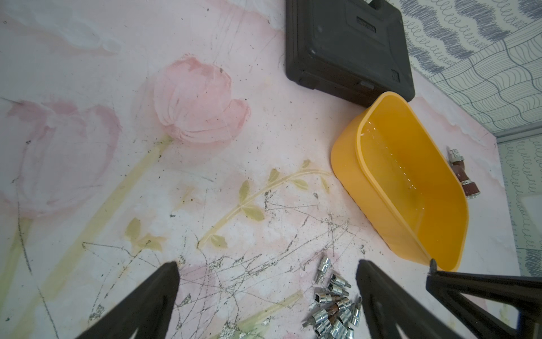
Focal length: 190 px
Up/down (gripper camera) from the gripper axis to the black tool case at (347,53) = up
approach-axis distance from the jaw tips to the black tool case (centimeters) = 24.2
the black tool case left-right offset from the jaws (centimeters) = right 11.2
sideways move to the yellow storage box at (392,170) (centimeters) = right 23.5
